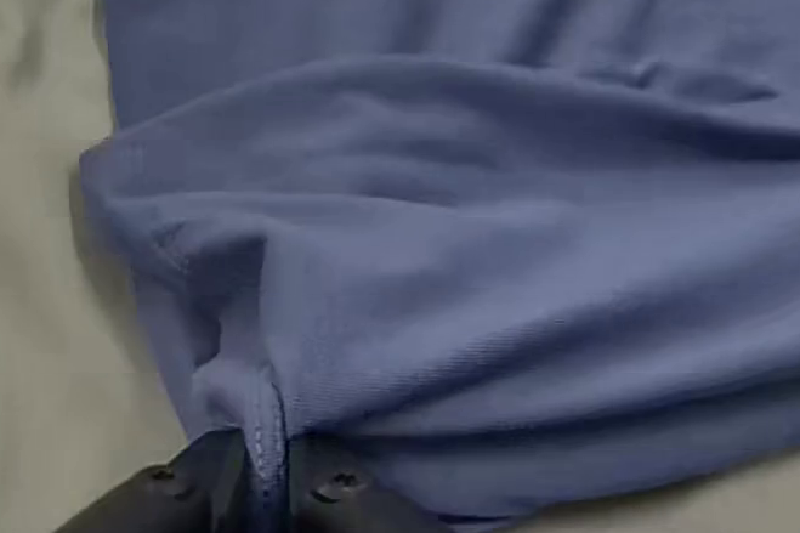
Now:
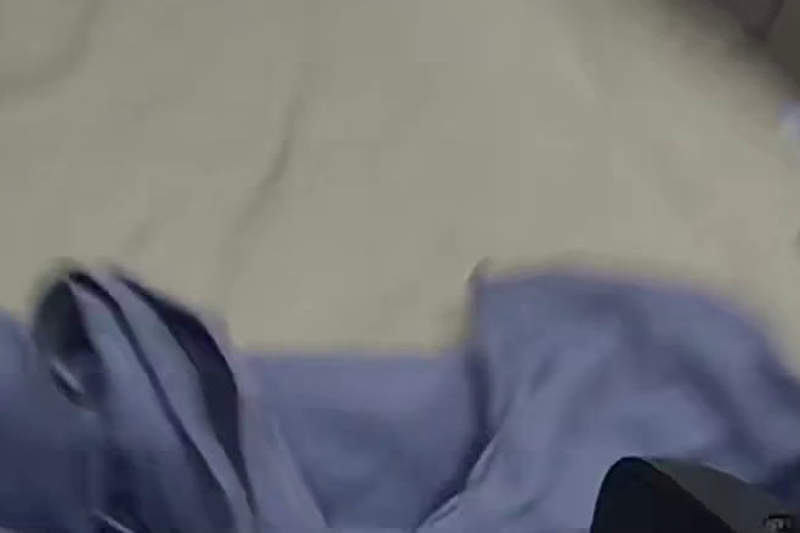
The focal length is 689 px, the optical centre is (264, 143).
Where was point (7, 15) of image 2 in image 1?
out of view
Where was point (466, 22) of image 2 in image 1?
out of view
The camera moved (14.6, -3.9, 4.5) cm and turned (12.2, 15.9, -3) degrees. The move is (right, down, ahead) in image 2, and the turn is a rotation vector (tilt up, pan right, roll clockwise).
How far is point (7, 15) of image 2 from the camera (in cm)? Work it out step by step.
In image 1: out of view, so can't triangulate
Depth ≈ 40.7 cm
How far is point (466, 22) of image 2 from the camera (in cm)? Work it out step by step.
In image 1: out of view, so can't triangulate
Depth ≈ 67.7 cm
